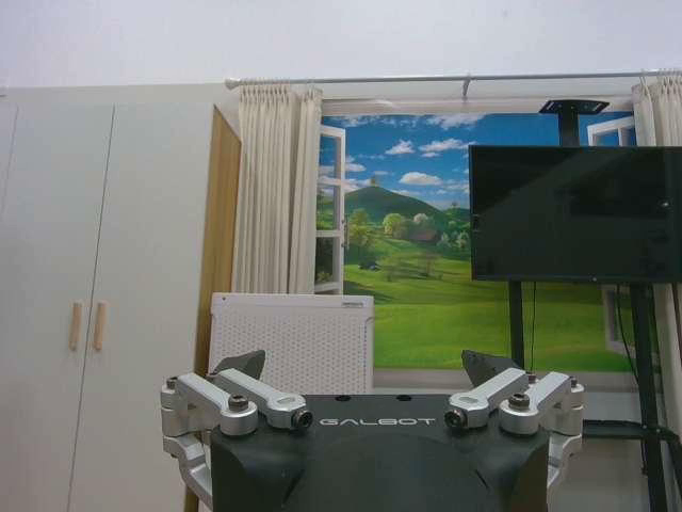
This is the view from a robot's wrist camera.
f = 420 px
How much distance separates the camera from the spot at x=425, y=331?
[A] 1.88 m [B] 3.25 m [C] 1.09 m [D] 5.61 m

A

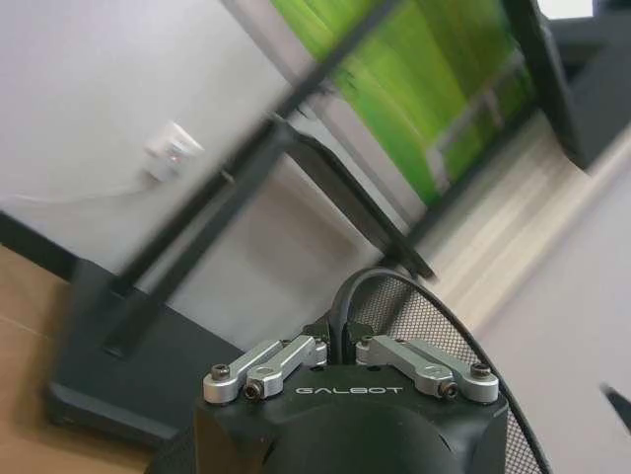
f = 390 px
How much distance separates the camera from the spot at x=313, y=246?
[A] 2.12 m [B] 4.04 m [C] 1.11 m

C

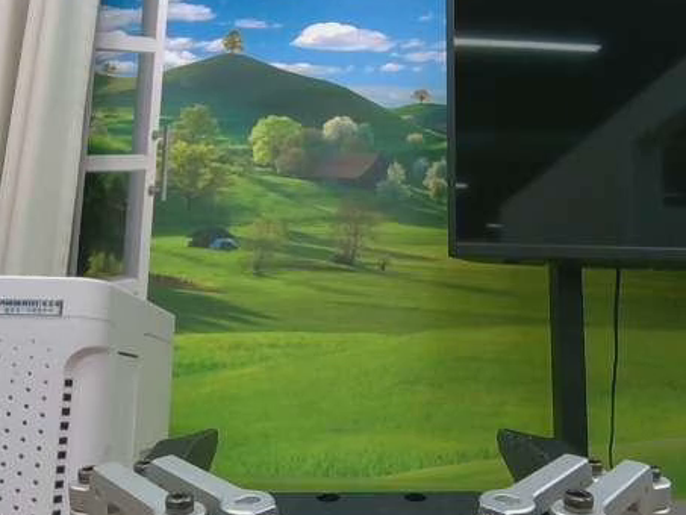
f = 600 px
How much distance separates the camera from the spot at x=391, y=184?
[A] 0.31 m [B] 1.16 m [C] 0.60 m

B

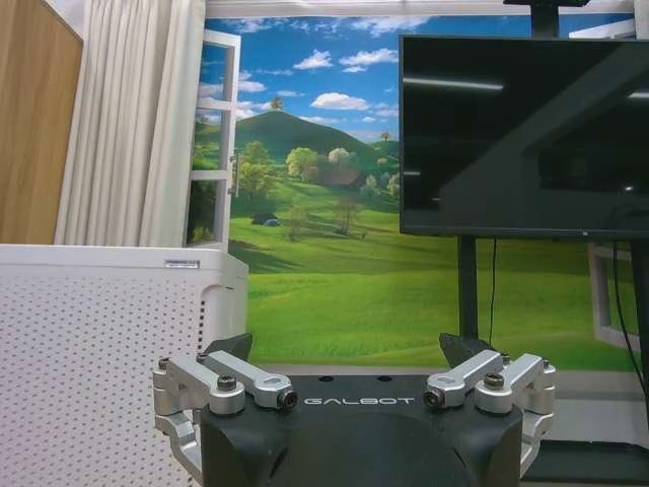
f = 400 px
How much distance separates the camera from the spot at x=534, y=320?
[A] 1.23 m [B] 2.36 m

A

